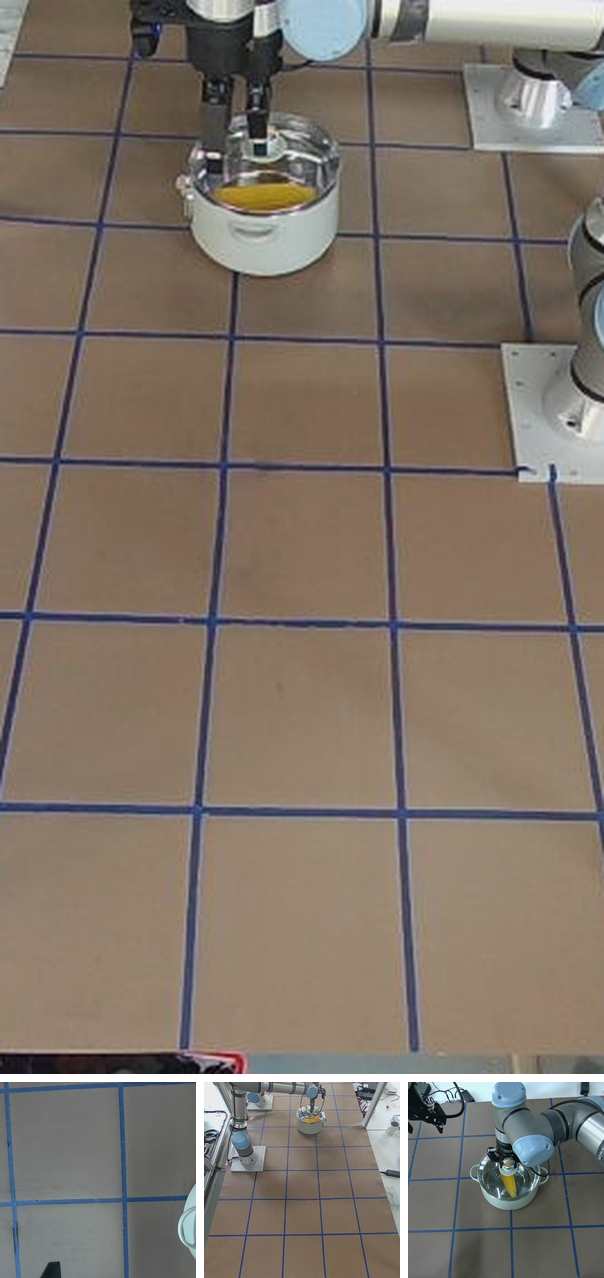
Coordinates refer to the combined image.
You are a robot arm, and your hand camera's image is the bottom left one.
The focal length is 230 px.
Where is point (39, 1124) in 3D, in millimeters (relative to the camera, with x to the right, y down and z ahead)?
(-123, -116, 487)

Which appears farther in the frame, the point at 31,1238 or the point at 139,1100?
the point at 31,1238

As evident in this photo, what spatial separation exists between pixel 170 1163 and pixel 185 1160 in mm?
32

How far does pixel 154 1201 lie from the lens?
47.2 cm

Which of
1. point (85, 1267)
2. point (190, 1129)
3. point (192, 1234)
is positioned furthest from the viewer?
point (85, 1267)

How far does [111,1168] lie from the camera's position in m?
0.477

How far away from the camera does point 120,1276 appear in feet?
1.604

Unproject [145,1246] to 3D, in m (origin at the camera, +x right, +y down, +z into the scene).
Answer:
(0.102, 0.144, 0.480)

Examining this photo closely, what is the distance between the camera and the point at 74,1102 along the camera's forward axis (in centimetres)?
47.7

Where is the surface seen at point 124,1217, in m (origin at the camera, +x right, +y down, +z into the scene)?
(0.056, 0.081, 0.481)

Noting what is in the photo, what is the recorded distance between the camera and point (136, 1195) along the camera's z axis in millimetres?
475

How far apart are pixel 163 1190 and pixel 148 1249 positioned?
0.130 metres

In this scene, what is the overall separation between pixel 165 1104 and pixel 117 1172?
0.170 m

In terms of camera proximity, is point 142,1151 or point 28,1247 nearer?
point 142,1151

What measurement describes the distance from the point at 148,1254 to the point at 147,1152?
0.718 feet

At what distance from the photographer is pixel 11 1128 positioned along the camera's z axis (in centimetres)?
49.4

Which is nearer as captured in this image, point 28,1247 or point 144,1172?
point 144,1172

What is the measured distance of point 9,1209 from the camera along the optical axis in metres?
0.506

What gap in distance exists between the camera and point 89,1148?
480mm

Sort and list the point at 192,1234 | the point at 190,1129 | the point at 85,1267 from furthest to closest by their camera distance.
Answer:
the point at 85,1267 → the point at 190,1129 → the point at 192,1234

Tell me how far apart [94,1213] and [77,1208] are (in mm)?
39

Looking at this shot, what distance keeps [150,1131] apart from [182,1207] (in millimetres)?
173

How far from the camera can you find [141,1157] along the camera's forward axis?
470 millimetres
